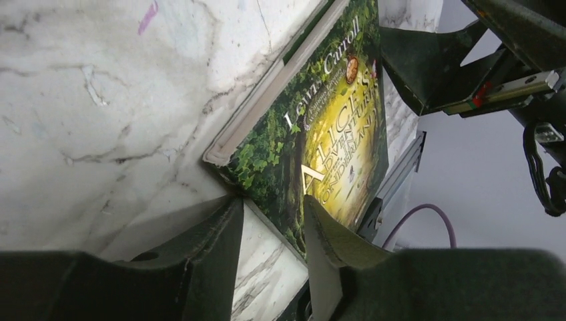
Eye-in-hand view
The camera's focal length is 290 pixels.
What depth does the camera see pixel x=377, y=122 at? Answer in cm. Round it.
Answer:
Looking through the camera, pixel x=377, y=122 is about 25 centimeters away.
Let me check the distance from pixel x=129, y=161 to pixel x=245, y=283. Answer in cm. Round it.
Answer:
As the crow flies, pixel x=129, y=161 to pixel x=245, y=283 is 12 centimeters.
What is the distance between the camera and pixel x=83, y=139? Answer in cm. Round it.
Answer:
Looking through the camera, pixel x=83, y=139 is about 8 centimeters away.
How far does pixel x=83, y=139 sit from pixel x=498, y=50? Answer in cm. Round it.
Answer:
The segment joining pixel x=498, y=50 and pixel x=83, y=139 has a length of 26 centimeters.
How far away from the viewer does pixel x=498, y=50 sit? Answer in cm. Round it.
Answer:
From the lens, pixel x=498, y=50 is about 21 centimeters away.
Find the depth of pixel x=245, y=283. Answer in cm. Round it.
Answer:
The camera depth at pixel x=245, y=283 is 18 centimeters.
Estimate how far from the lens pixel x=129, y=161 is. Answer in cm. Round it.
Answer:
The distance from the camera to pixel x=129, y=161 comes out to 10 centimeters.
